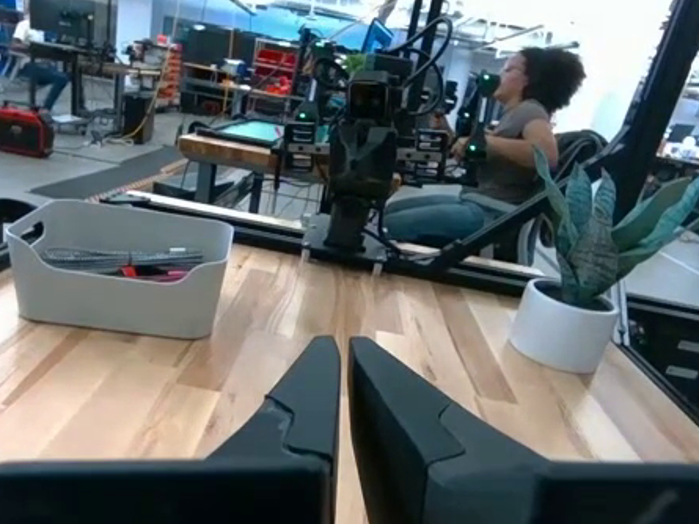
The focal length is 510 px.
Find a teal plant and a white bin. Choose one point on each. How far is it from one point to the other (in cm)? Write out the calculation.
Teal plant: pixel (603, 248), depth ≈ 51.2 cm
White bin: pixel (69, 298), depth ≈ 44.9 cm
Difference in the image plane ≈ 51.3 cm
Depth difference = 51.2 − 44.9 = 6.3 cm
Straight-line distance = √(difference in the image plane² + depth difference²) = √(51.3² + 6.3²) = 51.7 cm
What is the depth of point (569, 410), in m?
0.481
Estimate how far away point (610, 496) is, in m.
0.036
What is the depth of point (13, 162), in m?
4.131
